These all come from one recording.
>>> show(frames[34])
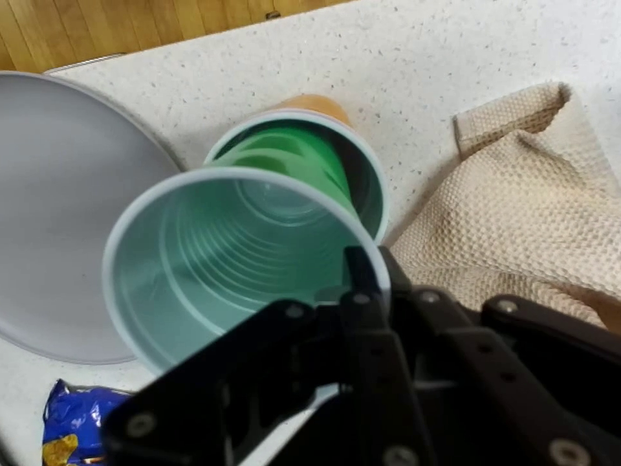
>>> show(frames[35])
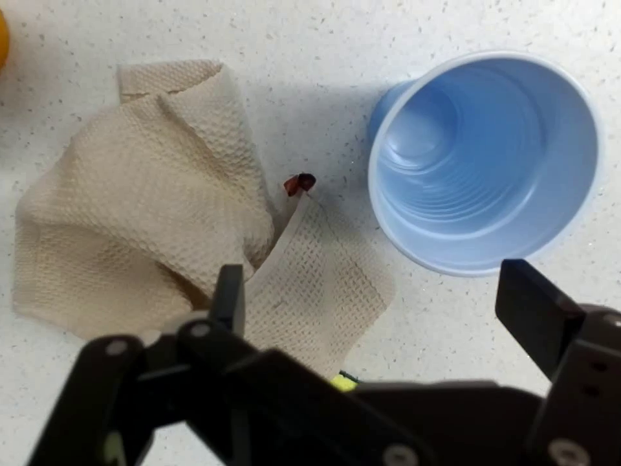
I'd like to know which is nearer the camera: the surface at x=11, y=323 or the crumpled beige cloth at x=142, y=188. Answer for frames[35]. The crumpled beige cloth at x=142, y=188
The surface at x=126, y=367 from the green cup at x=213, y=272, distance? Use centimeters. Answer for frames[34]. 31 centimetres
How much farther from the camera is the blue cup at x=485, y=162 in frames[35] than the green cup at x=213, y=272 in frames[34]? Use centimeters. 8 centimetres
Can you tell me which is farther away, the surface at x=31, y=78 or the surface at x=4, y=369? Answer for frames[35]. The surface at x=4, y=369
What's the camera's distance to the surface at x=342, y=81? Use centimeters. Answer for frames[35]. 29 centimetres
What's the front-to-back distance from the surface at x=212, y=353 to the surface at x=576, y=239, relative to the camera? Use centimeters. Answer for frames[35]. 22 centimetres
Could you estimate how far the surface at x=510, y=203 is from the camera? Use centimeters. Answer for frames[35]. 25 centimetres
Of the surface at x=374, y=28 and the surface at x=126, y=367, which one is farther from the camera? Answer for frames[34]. The surface at x=126, y=367
